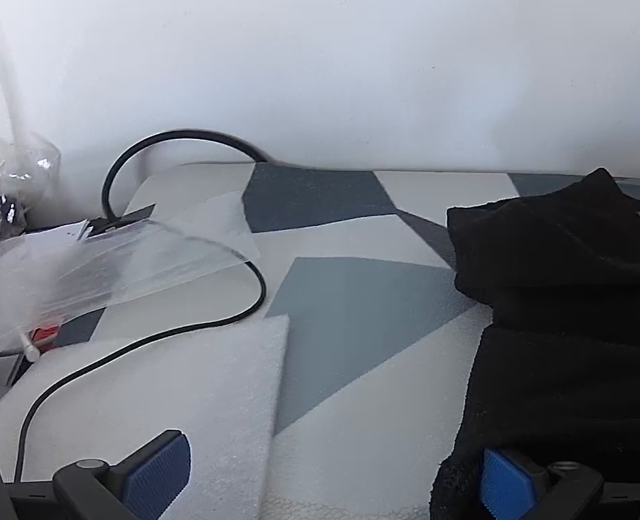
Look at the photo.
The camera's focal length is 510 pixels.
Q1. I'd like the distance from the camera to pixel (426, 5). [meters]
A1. Pixel (426, 5) sits about 0.302m away.

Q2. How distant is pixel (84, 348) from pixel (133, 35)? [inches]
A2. Approximately 9.2in.

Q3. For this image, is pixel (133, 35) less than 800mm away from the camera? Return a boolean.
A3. True

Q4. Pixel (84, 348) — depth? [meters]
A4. Approximately 0.251m.

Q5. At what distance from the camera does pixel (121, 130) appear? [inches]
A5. Approximately 15.0in.

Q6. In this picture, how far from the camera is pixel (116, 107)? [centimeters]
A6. Around 37.1cm.

